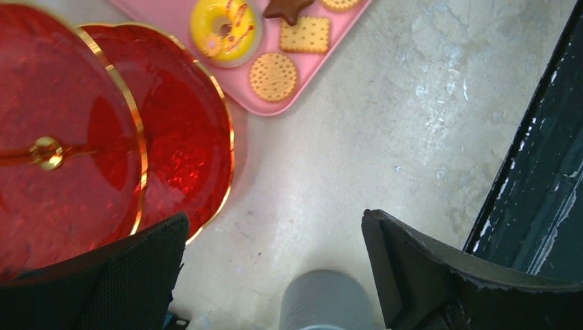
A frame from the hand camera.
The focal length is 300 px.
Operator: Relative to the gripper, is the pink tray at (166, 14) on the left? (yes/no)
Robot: Yes
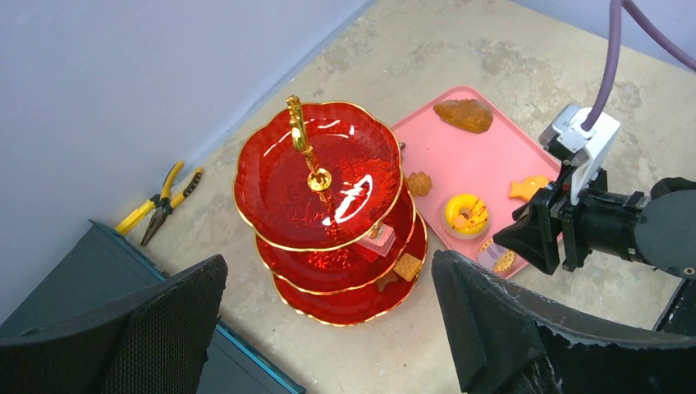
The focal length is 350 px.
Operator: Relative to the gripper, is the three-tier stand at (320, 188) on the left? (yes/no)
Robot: Yes
